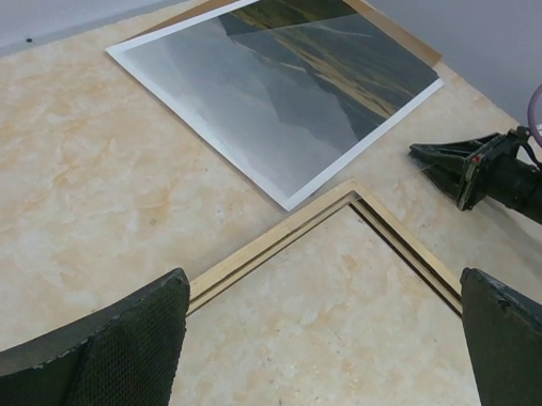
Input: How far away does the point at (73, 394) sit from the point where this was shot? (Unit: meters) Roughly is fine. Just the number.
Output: 0.08
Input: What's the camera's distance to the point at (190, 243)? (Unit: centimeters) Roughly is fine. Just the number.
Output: 46
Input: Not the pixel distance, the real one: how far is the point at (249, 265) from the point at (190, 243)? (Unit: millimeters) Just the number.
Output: 61
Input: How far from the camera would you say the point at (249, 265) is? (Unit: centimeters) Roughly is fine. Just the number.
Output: 45
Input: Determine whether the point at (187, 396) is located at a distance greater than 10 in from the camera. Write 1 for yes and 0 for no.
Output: 1
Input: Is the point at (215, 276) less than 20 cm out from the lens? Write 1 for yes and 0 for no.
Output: 0
